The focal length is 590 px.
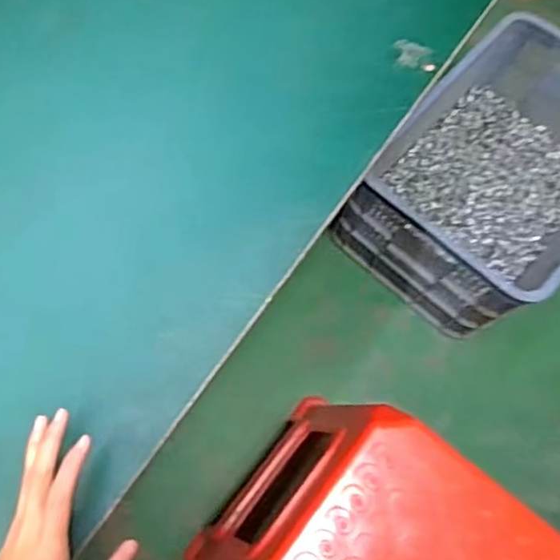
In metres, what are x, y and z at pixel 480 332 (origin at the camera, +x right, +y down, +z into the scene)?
(0.360, 0.087, 1.247)

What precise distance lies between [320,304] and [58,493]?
0.932 metres

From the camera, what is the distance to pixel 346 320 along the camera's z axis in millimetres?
1318

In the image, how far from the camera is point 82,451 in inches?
16.19

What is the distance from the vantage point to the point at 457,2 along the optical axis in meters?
0.639

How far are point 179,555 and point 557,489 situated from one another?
0.681 meters

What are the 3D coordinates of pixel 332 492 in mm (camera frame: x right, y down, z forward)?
(47, 227, 713)

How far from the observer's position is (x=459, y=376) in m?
1.269

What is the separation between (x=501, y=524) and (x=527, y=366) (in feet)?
1.993

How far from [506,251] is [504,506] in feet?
2.139

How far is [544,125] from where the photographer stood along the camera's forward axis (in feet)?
4.682

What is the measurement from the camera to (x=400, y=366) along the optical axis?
1314 millimetres

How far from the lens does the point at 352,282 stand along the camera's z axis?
4.239 feet

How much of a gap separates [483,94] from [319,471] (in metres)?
1.021

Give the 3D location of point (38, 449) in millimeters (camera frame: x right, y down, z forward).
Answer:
(-180, 124, 426)

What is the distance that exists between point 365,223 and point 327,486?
1.955 feet

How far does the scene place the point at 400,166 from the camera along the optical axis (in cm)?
131.8

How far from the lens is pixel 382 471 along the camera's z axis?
72.6 centimetres
